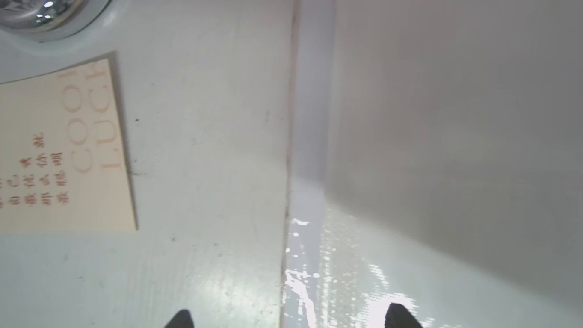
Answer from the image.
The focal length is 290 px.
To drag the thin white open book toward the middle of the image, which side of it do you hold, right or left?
left

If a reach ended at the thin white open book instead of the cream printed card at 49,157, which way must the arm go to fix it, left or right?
left

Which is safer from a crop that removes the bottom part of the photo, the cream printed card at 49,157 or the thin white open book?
the thin white open book

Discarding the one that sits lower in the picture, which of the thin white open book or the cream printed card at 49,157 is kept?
the thin white open book

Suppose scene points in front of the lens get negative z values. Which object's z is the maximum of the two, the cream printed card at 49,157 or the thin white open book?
the thin white open book

